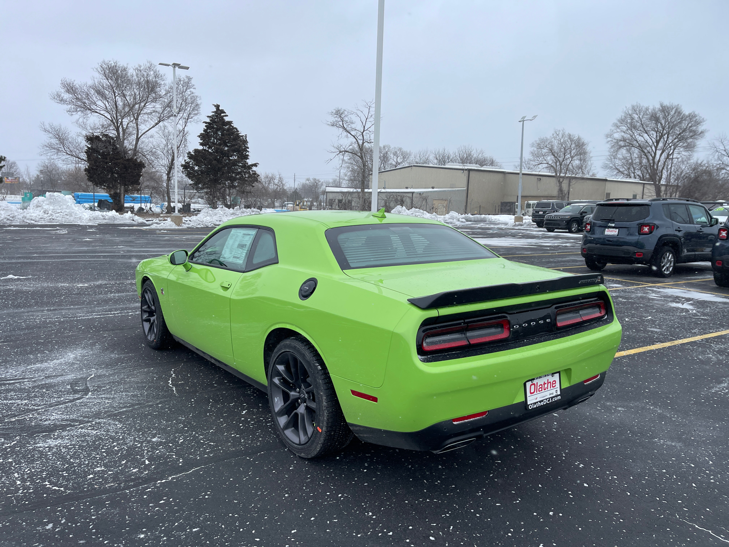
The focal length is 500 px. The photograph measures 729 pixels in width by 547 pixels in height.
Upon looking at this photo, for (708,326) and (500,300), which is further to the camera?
(708,326)

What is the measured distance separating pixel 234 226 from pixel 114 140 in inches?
1647

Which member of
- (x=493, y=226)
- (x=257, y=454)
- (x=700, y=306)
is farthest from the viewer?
(x=493, y=226)

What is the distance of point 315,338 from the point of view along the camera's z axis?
109 inches

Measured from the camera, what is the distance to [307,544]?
2250 mm

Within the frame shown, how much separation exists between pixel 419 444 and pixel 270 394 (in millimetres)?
1122

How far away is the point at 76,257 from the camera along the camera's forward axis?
41.7 feet

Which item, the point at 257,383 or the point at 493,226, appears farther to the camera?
the point at 493,226

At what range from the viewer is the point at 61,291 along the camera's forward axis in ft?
26.3

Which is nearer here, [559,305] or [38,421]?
[559,305]

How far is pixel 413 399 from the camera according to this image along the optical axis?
2.33 meters

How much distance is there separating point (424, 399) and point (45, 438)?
98.7 inches

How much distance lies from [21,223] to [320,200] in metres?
50.3

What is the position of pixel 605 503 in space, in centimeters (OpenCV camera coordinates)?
(126, 119, 261)

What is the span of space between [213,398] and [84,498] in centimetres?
135

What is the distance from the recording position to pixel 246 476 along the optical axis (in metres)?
2.80

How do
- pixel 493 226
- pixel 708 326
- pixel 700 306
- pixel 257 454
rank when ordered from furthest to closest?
pixel 493 226
pixel 700 306
pixel 708 326
pixel 257 454

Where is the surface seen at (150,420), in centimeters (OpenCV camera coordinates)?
(-149, 102, 348)

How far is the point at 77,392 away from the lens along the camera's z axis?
13.0ft

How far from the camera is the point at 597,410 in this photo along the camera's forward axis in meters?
3.82

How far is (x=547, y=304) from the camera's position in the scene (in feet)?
9.17

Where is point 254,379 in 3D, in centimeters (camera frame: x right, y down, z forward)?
(-75, 72, 343)

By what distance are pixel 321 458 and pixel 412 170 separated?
7054cm
